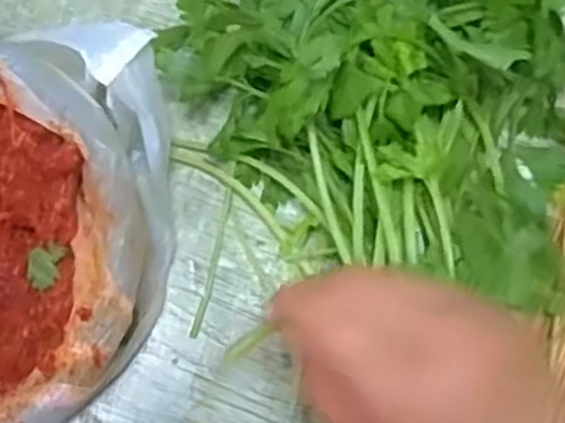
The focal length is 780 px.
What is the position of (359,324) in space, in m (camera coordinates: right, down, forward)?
(0.026, 0.040, 0.280)

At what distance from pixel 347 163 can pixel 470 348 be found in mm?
160

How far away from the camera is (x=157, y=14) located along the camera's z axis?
1.483ft

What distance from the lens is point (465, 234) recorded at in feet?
1.366

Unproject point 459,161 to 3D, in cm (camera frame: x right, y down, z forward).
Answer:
(8.6, -2.5, 41.2)

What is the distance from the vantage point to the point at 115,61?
1.165ft

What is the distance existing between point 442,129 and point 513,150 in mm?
70

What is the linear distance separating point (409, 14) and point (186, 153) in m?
0.137

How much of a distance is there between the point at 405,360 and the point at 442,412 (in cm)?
2.0

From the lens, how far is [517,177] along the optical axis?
0.465 meters

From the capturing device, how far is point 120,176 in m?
0.356

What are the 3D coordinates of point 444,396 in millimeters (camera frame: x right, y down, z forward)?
(53, 62, 272)

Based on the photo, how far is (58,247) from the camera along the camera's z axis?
36.3 centimetres

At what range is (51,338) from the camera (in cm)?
35.1

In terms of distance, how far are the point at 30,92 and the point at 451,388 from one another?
225 mm

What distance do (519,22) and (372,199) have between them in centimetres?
12.0

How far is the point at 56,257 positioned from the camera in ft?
1.182

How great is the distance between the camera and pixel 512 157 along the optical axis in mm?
463
